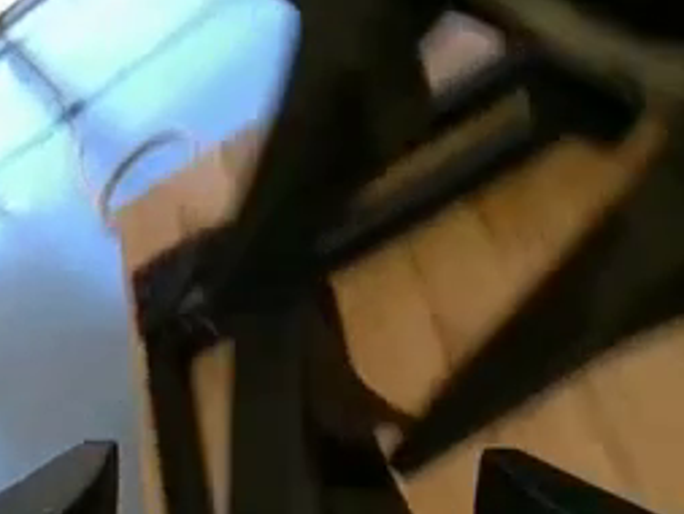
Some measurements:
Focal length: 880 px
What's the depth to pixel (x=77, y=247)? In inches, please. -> Approximately 81.2 inches
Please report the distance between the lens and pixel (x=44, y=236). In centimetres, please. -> Approximately 216.2 centimetres
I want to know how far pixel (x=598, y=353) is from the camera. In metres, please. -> Approximately 0.148 metres
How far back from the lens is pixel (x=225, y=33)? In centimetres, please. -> Approximately 223.1 centimetres
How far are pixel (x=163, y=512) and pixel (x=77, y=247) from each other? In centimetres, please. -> Approximately 172.1 centimetres
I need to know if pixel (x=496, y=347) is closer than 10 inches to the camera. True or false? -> True
